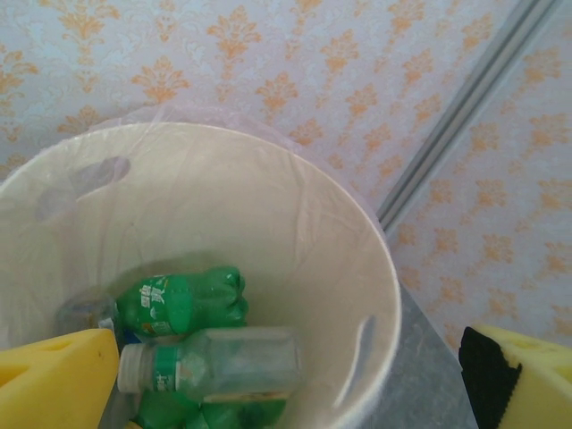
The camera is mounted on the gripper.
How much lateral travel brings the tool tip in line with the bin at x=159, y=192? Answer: Left by 4.9 inches.
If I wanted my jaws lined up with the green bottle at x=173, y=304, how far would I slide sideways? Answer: Left by 4.3 inches.
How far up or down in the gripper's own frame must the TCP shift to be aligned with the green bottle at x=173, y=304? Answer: Down by 6.1 inches.
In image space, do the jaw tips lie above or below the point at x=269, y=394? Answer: Above.
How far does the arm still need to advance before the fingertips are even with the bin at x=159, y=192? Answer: ~9.7 inches.
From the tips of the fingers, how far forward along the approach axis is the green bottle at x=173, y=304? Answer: ~7.8 inches.
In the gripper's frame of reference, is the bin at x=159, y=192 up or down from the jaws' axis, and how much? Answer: Down by 2.3 inches.
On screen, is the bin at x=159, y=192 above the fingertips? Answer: Yes.
